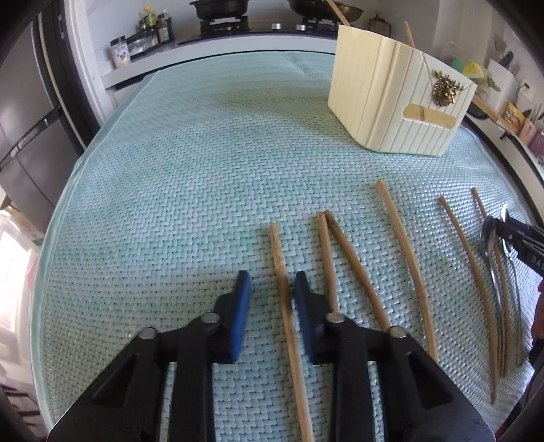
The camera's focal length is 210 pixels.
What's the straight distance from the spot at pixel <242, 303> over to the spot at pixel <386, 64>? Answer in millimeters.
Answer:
212mm
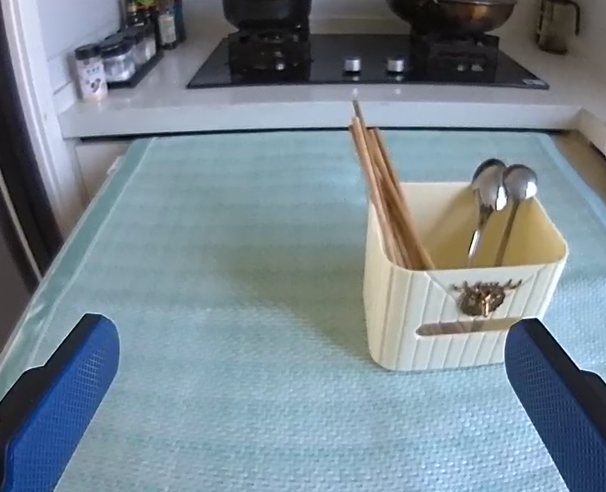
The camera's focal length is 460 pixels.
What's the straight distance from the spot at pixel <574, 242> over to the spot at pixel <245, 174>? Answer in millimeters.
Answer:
490mm
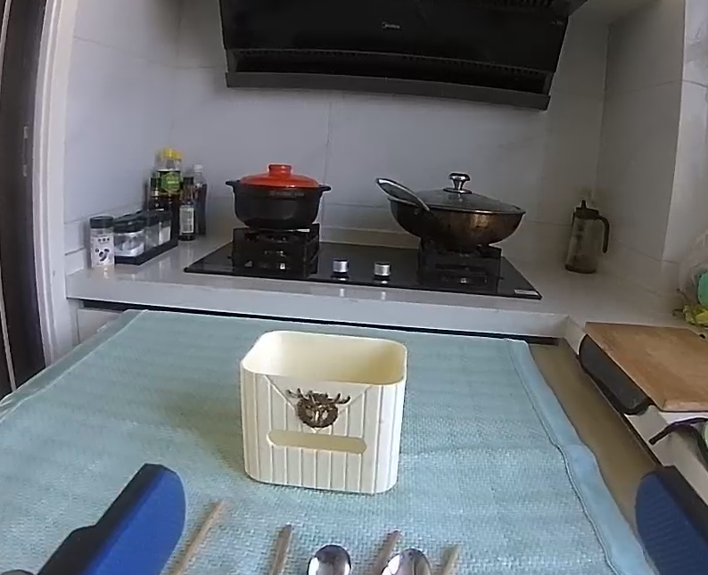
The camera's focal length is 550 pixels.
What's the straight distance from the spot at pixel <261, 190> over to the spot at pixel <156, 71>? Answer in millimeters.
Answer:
532mm
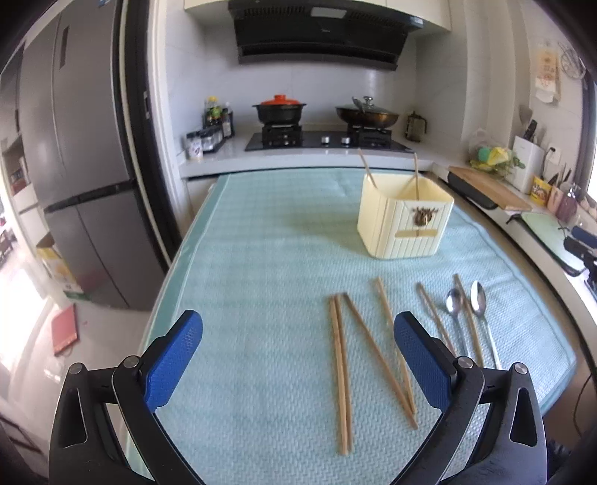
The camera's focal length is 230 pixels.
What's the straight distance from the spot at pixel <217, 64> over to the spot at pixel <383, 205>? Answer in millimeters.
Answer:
1265mm
